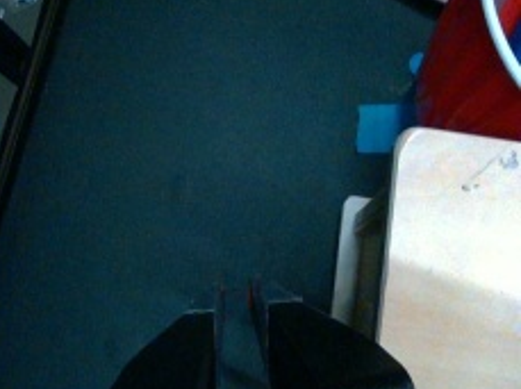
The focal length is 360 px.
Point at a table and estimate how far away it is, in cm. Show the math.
Location: (189, 128)
Edges: (13, 195), (328, 292)
Span in the image = √((328 − 13)² + (292 − 195)²) = 330 px
Real span ≈ 23.1 cm
Depth = focal length × real span ÷ span in the image = 360 × 23.1 ÷ 330 = 25.2 cm
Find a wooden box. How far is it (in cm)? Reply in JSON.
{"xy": [460, 287], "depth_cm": 12.6}
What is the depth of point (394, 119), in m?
0.233
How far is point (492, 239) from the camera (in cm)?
12.6
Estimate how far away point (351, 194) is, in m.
0.235
